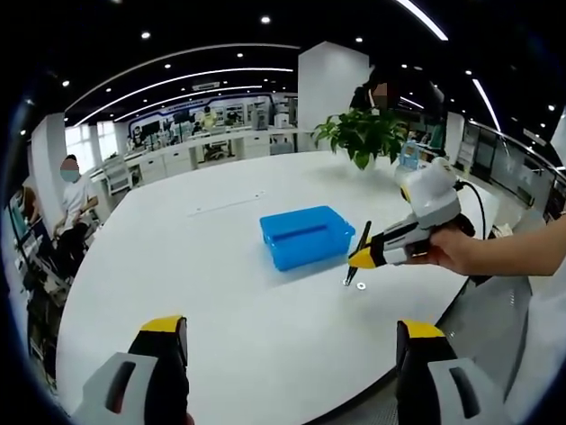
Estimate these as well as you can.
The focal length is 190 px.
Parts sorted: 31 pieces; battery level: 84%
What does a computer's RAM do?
RAM temporarily holds the data and programs that a computer is currently using.

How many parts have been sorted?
31 pieces have been sorted.

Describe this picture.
In a wide fisheye view of an office or lab, a person's hand holds a white, black and yellow gripper over a white table near small ring-shaped items, a blue bin and a leafy green plant.

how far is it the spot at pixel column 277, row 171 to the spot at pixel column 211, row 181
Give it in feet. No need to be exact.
1 foot

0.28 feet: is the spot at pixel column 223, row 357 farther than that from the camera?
Yes

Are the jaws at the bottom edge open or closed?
Open, spread wide apart

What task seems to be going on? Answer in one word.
Picking

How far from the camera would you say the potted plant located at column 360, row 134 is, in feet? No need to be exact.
2 feet

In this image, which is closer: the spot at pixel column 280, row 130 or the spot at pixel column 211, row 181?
The spot at pixel column 211, row 181

